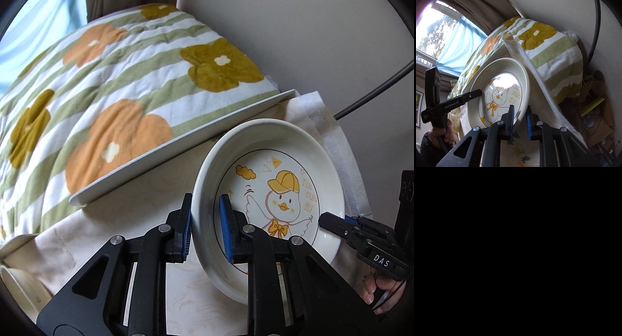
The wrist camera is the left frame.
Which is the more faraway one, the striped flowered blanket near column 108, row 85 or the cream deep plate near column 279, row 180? striped flowered blanket
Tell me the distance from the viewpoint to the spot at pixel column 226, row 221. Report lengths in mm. 86
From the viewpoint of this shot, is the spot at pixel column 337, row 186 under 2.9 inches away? No
